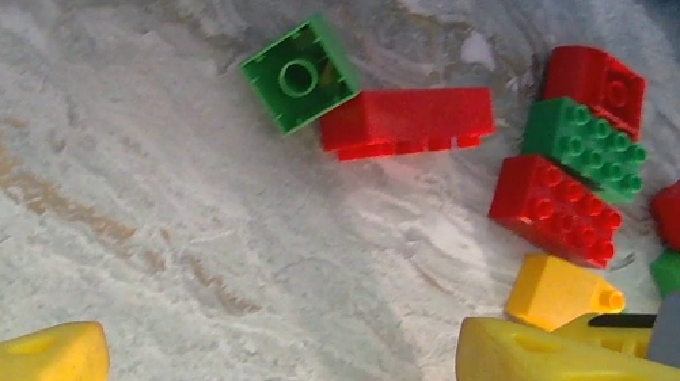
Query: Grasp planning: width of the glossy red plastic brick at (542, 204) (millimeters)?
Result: roughly 36 millimeters
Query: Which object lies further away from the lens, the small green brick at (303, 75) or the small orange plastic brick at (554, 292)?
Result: the small orange plastic brick
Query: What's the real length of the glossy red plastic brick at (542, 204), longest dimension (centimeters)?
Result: roughly 6.5 centimeters
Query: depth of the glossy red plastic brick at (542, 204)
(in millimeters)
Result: roughly 237 millimeters
